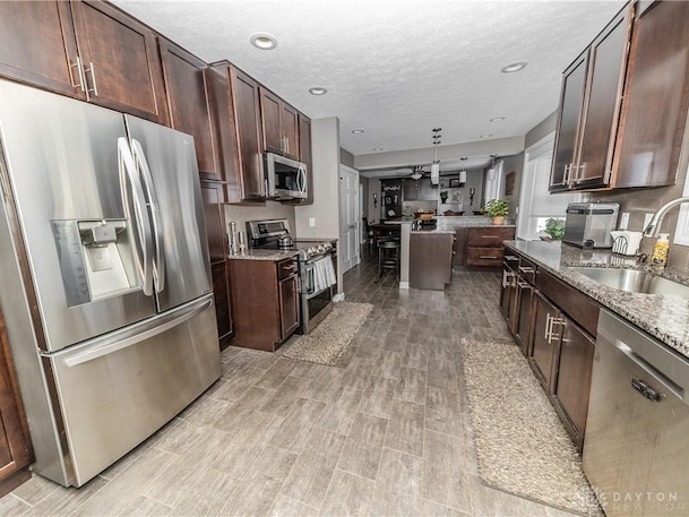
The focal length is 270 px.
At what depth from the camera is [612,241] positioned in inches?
87.3

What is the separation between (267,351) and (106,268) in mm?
1571

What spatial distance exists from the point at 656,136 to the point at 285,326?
116 inches

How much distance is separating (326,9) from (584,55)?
6.28 ft

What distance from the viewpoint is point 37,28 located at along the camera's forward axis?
120 centimetres

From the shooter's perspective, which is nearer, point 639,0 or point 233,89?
point 639,0

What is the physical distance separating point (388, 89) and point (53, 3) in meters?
2.40

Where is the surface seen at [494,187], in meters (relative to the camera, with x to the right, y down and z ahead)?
(3.64, -1.73, 6.64)

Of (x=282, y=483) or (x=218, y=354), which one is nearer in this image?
(x=282, y=483)

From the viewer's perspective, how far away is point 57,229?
111 centimetres

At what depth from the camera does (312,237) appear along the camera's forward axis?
12.8 ft

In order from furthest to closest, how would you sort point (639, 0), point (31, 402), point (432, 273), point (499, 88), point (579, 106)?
point (432, 273) > point (499, 88) > point (579, 106) > point (639, 0) > point (31, 402)

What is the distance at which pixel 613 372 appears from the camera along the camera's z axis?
3.64ft

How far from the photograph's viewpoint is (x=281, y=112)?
2.87m

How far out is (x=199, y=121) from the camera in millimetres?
2116

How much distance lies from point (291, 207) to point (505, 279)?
285 centimetres

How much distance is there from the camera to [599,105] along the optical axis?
6.12 feet

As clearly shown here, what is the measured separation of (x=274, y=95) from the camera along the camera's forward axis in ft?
9.01

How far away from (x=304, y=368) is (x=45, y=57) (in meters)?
2.40

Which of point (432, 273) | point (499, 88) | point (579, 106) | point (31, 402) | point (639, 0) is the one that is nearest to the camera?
point (31, 402)

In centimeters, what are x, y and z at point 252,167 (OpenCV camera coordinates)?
(-85, -84, 249)

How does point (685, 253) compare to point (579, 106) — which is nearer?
point (685, 253)

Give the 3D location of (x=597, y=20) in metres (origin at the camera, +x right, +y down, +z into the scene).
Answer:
(1.65, -1.55, 1.79)
